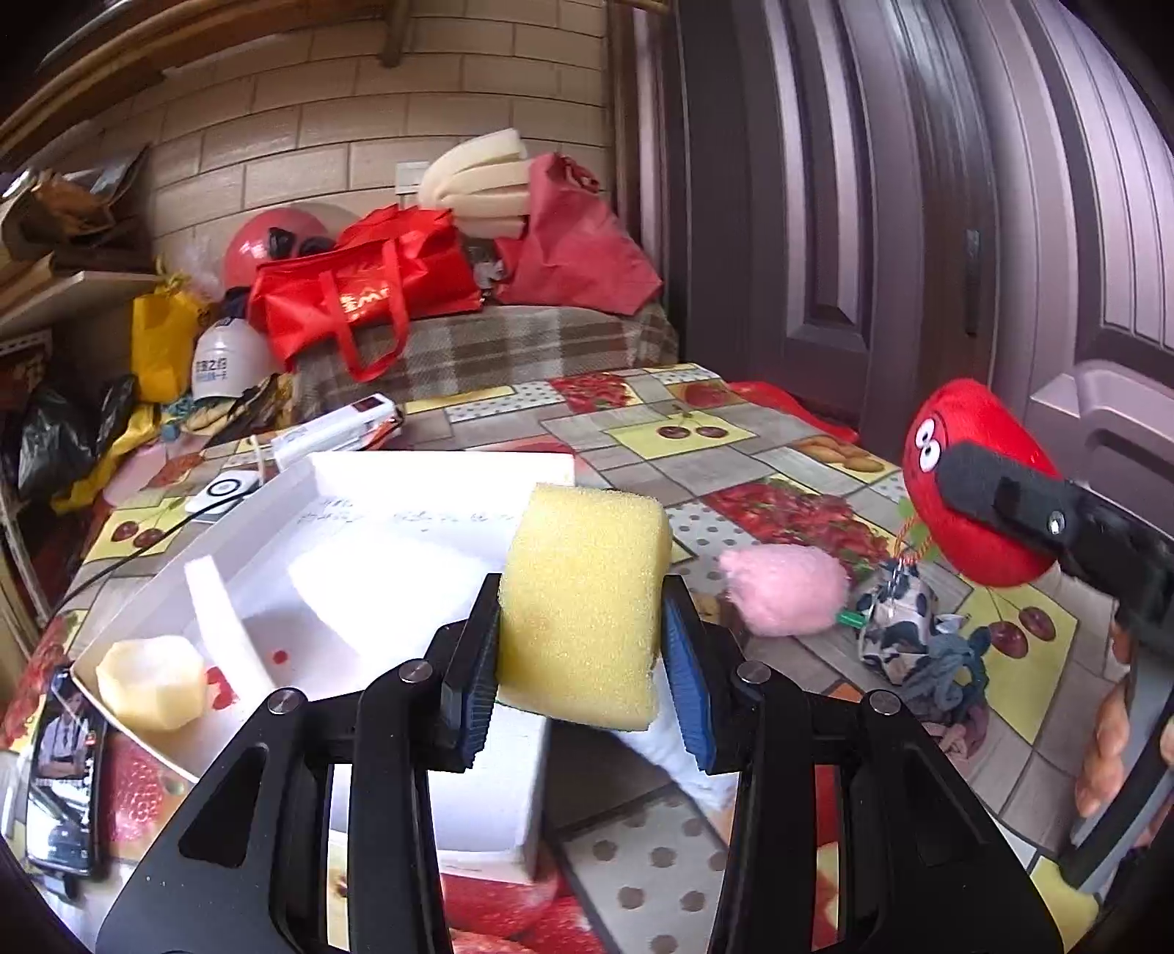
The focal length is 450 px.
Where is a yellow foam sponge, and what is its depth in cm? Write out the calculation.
Pixel: (584, 602)
Edge pixels: (500, 600), (660, 614)
Span in pixels = √((660 - 500)² + (614 - 600)²) = 161 px
Actual span ≈ 3.9 cm
Depth = focal length · actual span / span in pixels = 450 · 3.9 / 161 = 10.9 cm
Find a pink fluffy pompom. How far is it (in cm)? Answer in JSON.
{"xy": [782, 591], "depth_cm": 20.7}
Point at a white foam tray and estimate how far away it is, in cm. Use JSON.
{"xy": [441, 470], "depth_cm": 36.6}
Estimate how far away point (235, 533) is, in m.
0.264
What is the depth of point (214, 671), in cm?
17.4
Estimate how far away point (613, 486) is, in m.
0.404
